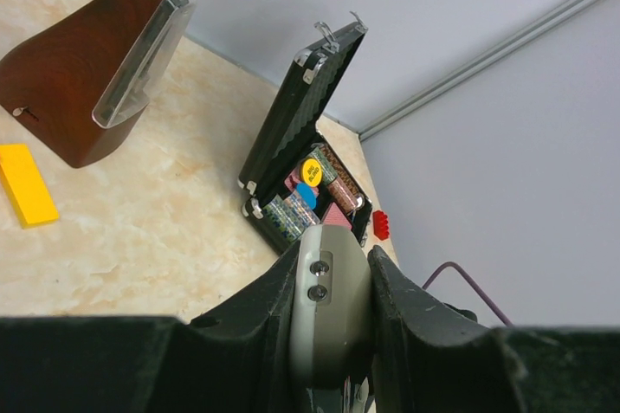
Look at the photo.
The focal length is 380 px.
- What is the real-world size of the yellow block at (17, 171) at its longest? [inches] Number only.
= 3.0
